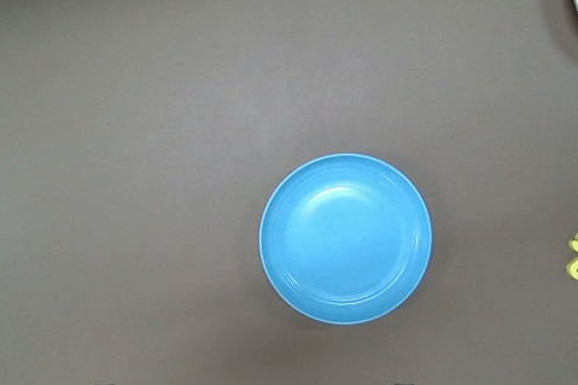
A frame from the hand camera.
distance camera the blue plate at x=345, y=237 21.7 inches
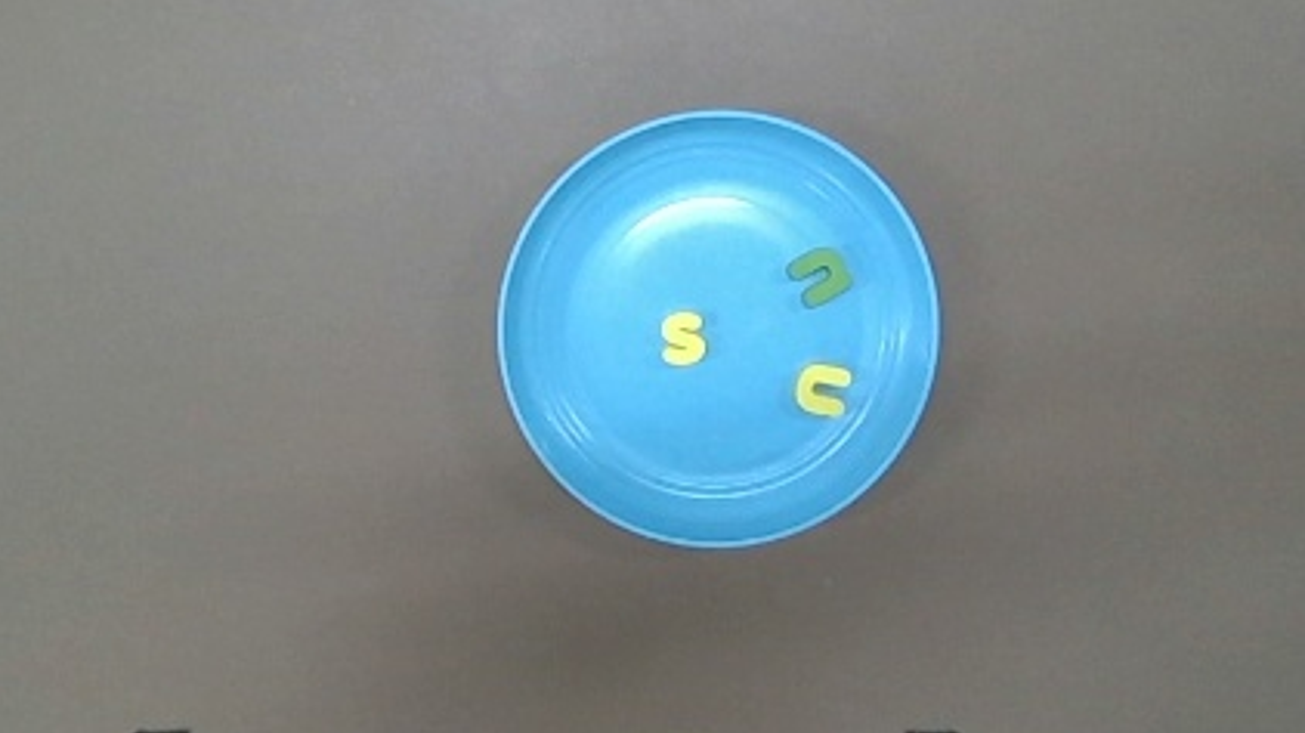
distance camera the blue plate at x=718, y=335 21.8 inches
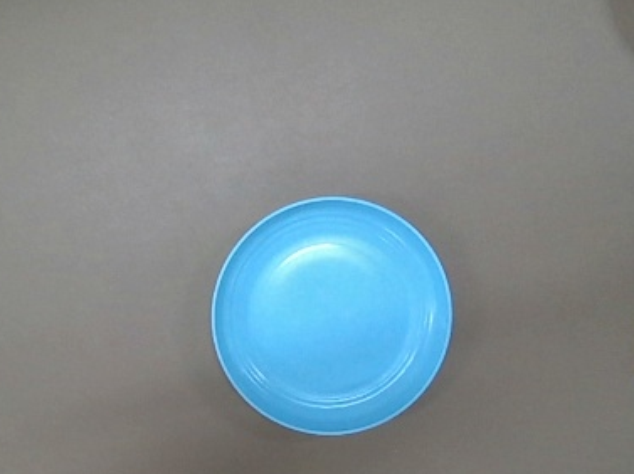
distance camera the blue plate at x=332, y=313 21.7 inches
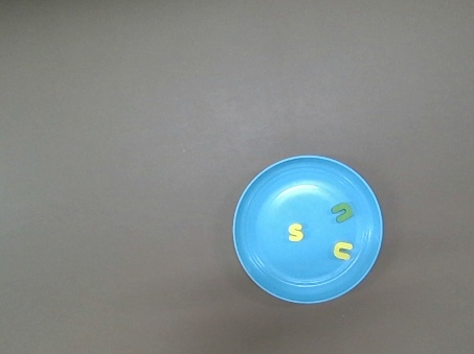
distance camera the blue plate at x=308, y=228 21.7 inches
